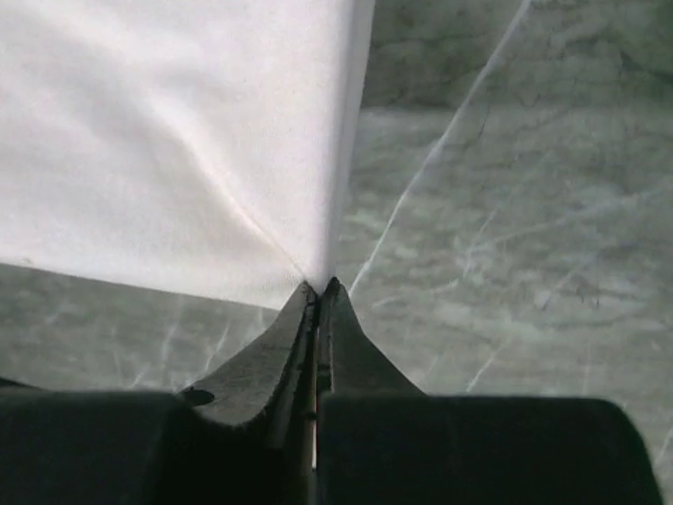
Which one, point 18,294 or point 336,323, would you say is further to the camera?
point 18,294

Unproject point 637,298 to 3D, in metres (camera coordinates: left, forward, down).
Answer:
(-0.122, 0.221, 0.019)

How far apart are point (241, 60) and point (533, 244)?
13.5 cm

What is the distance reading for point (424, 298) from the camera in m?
0.256

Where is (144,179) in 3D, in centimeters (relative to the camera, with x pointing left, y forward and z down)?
(5.9, 16.8, -2.2)

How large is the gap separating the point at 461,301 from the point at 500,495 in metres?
0.225

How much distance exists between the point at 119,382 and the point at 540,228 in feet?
1.023

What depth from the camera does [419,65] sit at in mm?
188

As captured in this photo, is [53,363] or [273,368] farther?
[53,363]

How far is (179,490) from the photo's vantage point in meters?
0.037

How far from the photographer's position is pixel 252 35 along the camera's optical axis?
15.3 cm

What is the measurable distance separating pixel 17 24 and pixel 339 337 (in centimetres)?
15.3

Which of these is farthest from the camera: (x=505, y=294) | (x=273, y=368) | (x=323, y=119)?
(x=505, y=294)

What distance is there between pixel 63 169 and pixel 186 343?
0.600 ft

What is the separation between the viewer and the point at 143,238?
0.550ft

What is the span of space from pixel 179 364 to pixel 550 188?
0.254 metres

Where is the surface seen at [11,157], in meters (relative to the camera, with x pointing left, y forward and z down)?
(0.106, 0.177, -0.031)

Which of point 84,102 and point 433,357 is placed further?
point 433,357

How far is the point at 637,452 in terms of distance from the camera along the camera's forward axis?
3.3cm

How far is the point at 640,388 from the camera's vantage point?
252mm

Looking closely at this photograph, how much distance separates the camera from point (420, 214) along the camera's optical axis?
0.744ft

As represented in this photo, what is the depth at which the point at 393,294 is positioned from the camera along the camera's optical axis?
0.260 m

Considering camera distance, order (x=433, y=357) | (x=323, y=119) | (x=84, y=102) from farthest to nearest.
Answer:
(x=433, y=357) → (x=84, y=102) → (x=323, y=119)
